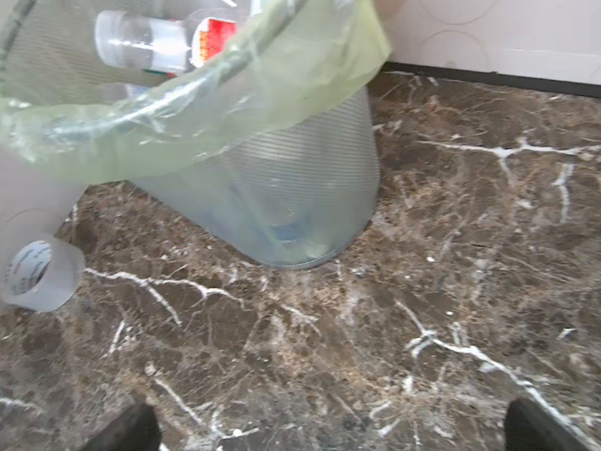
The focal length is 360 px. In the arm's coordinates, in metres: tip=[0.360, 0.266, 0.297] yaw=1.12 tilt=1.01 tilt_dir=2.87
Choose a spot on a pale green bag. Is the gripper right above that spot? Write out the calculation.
Pale green bag: pixel (319, 64)
Where the gripper would land: (413, 428)
Error right in the picture ≈ -0.013 m
Error up in the picture ≈ 0.170 m
Picture right, in the arm's axes = (cos(yaw), sin(yaw)) = (cos(1.12), sin(1.12)) = (0.436, 0.900)
Picture up, in the arm's axes = (-sin(yaw), cos(yaw)) = (-0.900, 0.436)
Move = error right * picture right + error up * picture up = -0.013 * (0.436, 0.900) + 0.170 * (-0.900, 0.436) = (-0.159, 0.062) m
New position = tip + move = (0.360, 0.266) + (-0.159, 0.062) = (0.201, 0.328) m
Length of the move = sqrt((-0.159)^2 + 0.062^2) = 0.171 m
Lined up (within 0.02 m)? 0.171 >= 0.02, so no
